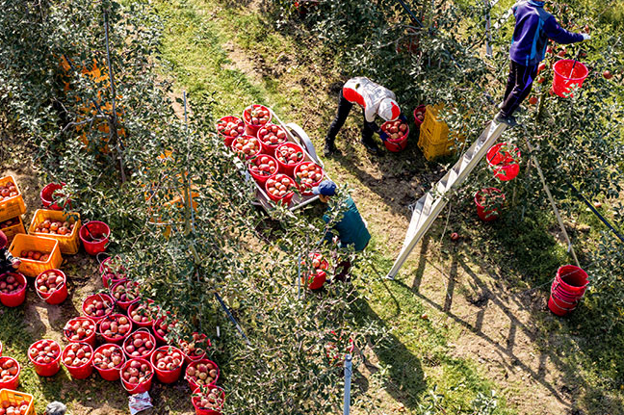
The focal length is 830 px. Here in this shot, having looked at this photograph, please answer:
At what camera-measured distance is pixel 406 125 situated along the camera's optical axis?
1432cm

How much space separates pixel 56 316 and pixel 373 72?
660 cm

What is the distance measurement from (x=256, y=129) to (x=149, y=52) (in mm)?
2612

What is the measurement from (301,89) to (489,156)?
13.4ft

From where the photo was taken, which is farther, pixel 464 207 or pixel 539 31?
pixel 464 207

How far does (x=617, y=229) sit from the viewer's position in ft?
42.1

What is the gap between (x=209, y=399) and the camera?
34.8 ft

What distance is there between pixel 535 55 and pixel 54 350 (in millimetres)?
7656

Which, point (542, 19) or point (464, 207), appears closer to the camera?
point (542, 19)

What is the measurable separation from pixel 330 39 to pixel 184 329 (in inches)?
243

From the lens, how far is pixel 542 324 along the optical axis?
40.5 feet

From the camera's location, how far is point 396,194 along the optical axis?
13892 millimetres

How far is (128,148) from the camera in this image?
436 inches

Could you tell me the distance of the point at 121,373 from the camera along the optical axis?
36.0 feet

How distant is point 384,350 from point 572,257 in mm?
3450

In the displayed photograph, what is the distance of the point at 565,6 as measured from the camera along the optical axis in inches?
511

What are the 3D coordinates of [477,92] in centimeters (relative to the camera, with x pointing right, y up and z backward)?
(252, 175, -1285)

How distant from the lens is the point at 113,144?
515 inches

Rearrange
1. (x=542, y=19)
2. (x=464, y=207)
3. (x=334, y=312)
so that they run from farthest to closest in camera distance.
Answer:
(x=464, y=207) > (x=542, y=19) > (x=334, y=312)

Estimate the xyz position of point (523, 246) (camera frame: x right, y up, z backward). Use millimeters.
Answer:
(3304, -622, -13154)

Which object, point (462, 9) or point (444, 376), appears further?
point (462, 9)

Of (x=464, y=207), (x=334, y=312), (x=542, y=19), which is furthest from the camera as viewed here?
(x=464, y=207)

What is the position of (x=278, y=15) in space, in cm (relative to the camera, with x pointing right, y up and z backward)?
(-67, 382, -1658)
